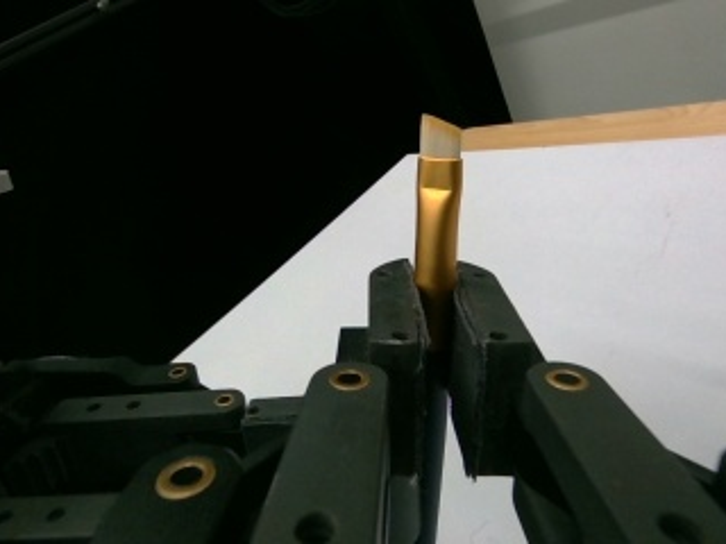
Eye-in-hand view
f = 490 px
Prompt: Estimate the camera's range to the surface at 255,429. In meters, please.
Response: 0.097

Prompt: Please report the distance between the lens and the gold ferrule @ 439,221. In meters, please.
Response: 0.093

Prompt: Give the depth of the surface at 488,109 relative to the camera. In meters, please.
Response: 1.495

